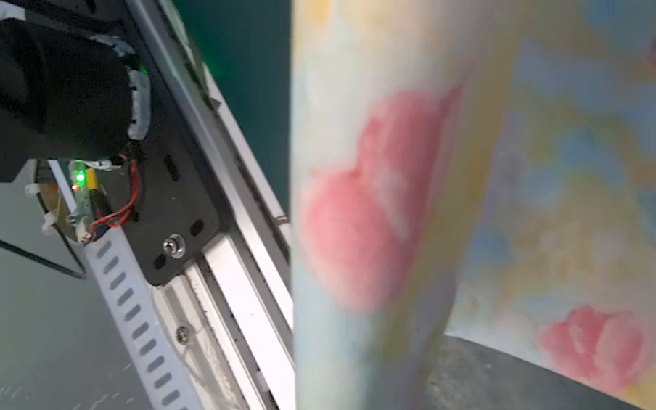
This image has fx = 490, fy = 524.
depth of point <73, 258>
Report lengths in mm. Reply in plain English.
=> The depth of point <73, 258> is 326 mm.
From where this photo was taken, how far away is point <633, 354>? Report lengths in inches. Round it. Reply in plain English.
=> Looking through the camera, point <633, 354> is about 7 in away.
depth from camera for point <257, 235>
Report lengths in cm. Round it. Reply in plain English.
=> Measured from the camera, point <257, 235> is 26 cm away.
